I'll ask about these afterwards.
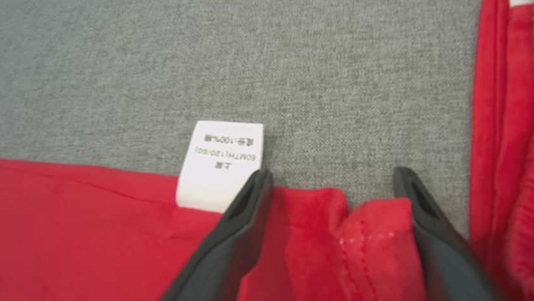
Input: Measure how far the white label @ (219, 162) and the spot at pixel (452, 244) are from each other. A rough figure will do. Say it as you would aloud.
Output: Eight centimetres.
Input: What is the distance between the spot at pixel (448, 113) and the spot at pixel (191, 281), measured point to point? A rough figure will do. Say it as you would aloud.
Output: Nine centimetres.
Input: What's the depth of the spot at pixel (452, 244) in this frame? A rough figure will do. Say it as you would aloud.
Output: Seven centimetres.
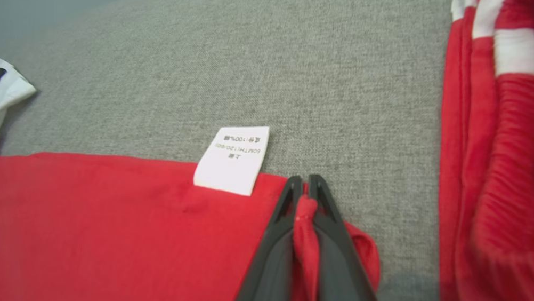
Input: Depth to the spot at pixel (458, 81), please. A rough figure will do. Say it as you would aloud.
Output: Nine centimetres.
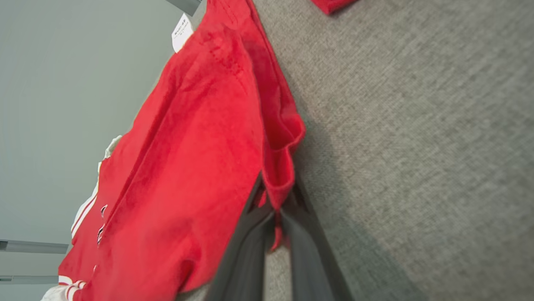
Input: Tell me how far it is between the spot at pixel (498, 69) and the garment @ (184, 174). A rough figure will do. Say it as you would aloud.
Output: Fourteen centimetres.
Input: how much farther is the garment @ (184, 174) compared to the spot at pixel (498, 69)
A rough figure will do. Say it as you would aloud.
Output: Nine centimetres.
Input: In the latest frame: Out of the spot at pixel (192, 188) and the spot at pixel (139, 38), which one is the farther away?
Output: The spot at pixel (139, 38).
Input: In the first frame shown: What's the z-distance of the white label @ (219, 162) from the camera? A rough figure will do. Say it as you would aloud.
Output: Eleven centimetres.
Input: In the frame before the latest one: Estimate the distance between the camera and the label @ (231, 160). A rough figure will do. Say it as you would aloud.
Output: Eleven centimetres.
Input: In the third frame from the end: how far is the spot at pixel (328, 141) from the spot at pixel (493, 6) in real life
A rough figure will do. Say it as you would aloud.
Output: Seven centimetres.
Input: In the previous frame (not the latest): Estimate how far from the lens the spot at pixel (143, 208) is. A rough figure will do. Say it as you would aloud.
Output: Eleven centimetres.
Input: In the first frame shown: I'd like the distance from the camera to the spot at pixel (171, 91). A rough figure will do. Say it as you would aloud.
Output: Fourteen centimetres.
